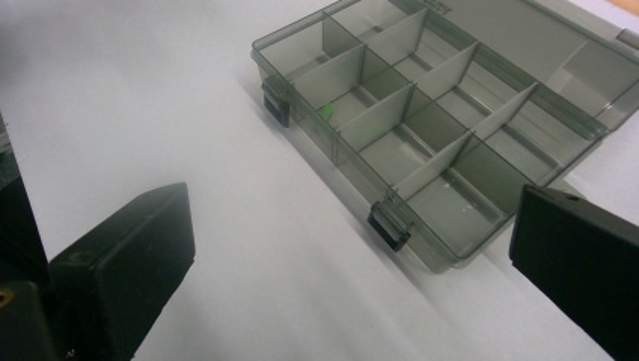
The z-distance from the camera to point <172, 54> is 0.287m.
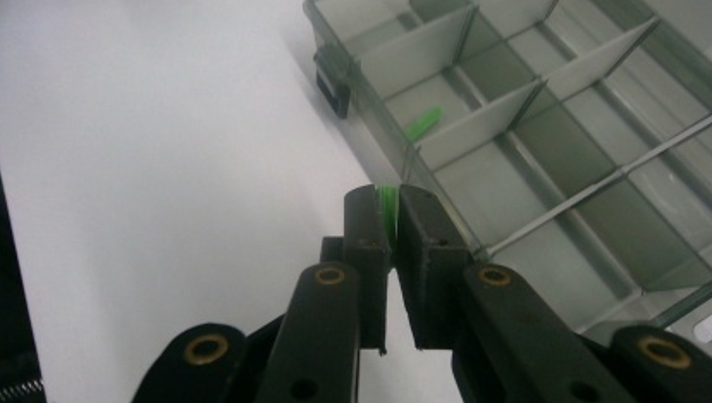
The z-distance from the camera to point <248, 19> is 0.225m.
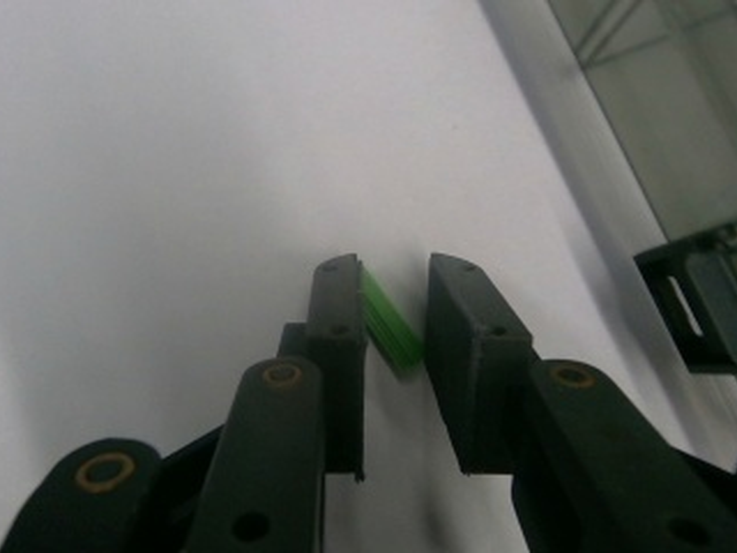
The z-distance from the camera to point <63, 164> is 0.117m.
